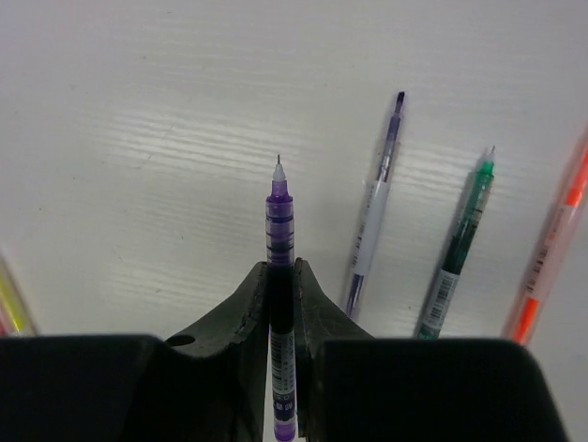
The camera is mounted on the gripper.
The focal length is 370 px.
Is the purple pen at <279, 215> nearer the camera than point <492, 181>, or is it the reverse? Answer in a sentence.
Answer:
Comparing how far the purple pen at <279, 215> and point <492, 181> are from the camera, the nearer is the purple pen at <279, 215>.
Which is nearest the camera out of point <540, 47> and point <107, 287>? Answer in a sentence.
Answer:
Between point <540, 47> and point <107, 287>, the one closer to the camera is point <540, 47>.
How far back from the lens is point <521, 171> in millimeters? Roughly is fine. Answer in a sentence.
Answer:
Judging by eye, point <521, 171> is 178 millimeters from the camera.
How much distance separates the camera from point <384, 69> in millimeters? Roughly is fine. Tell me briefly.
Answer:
Looking through the camera, point <384, 69> is about 182 millimeters away.
